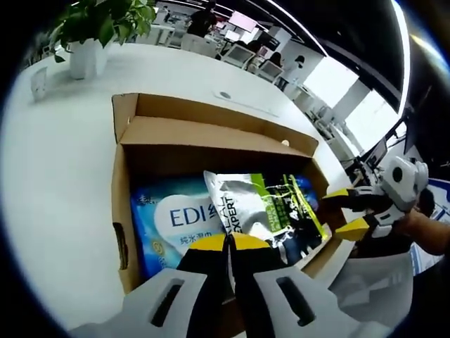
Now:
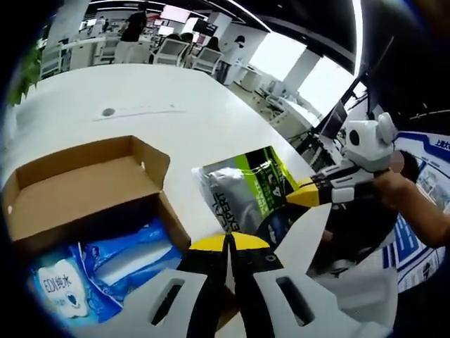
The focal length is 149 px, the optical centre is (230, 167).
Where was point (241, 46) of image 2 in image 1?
[300, 67]
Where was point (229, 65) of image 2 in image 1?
[287, 83]
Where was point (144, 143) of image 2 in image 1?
[287, 128]
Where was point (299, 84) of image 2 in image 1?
[347, 114]
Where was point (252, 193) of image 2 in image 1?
moved
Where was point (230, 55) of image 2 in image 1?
[289, 73]
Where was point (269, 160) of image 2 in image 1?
moved
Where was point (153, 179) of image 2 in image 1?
[302, 151]
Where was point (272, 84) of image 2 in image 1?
[322, 109]
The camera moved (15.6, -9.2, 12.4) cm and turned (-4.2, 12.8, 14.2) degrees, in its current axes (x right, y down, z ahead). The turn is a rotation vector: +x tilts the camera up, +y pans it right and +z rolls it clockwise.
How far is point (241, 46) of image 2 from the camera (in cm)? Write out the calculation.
Same point in image 1: (300, 67)
Lens distortion: too large to triangulate
Depth ≈ 260.2 cm
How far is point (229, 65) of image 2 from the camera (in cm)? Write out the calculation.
Same point in image 1: (287, 83)
Lens distortion: too large to triangulate
Depth ≈ 299.4 cm
